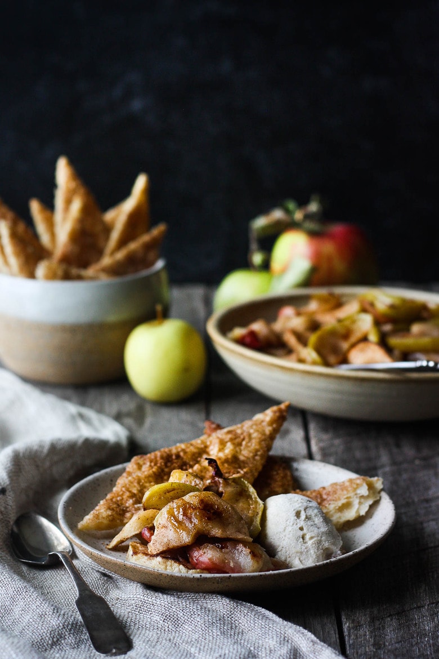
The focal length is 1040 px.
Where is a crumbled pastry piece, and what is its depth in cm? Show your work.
Location: (346, 498)
Endpoints: (295, 493), (381, 489)
Size in pixels = √((381 - 295)² + (493 - 489)²) = 86 px
Physical size ≈ 4.9 cm
Distance from the camera = focal length × physical size / size in pixels = 1040 × 4.9 / 86 = 59.3 cm
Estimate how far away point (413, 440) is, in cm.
76.1
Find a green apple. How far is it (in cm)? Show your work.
Location: (165, 360)
Endpoints: (152, 320), (178, 400)
Size in pixels = √((178 - 152)² + (400 - 320)²) = 84 px
Physical size ≈ 7.0 cm
Distance from the camera = focal length × physical size / size in pixels = 1040 × 7.0 / 84 = 86.7 cm
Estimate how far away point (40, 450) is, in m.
0.679
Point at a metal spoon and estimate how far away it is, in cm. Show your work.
Location: (88, 604)
Endpoints: (19, 515), (124, 654)
Size in pixels = √((124 - 19)² + (654 - 515)²) = 174 px
Physical size ≈ 9.6 cm
Distance from the camera = focal length × physical size / size in pixels = 1040 × 9.6 / 174 = 57.4 cm
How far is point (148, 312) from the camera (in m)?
0.927
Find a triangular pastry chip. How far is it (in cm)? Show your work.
Location: (191, 457)
Endpoints: (78, 524), (286, 418)
Size in pixels = √((286 - 78)² + (524 - 418)²) = 233 px
Physical size ≈ 14.0 cm
Distance from the camera = focal length × physical size / size in pixels = 1040 × 14.0 / 233 = 62.5 cm
